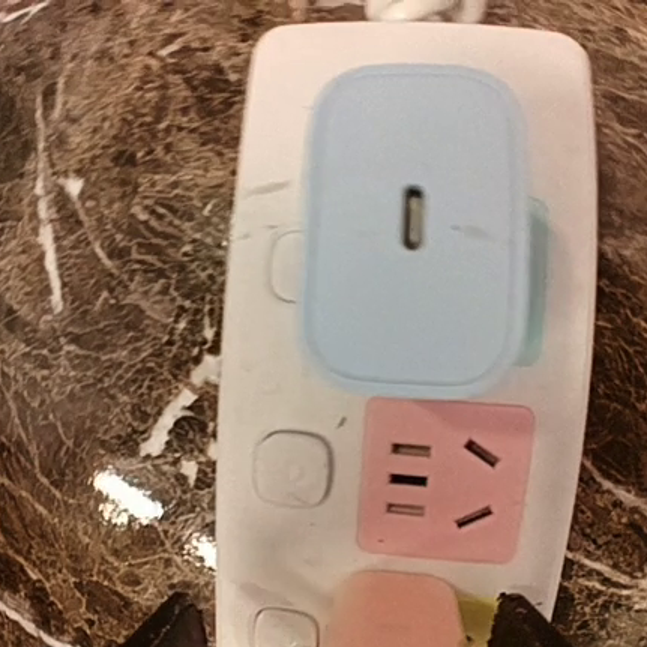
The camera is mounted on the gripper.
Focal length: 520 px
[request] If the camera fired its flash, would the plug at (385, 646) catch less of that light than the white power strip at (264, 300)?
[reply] no
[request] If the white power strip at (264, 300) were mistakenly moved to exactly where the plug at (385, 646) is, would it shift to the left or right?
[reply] right
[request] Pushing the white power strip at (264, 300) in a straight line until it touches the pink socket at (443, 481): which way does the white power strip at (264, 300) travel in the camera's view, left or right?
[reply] right
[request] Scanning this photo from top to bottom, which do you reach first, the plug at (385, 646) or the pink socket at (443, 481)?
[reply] the pink socket
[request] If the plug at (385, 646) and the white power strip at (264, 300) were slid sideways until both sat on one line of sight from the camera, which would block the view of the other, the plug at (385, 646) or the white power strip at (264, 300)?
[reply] the plug
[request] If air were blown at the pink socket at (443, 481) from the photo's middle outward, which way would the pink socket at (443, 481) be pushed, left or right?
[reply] right
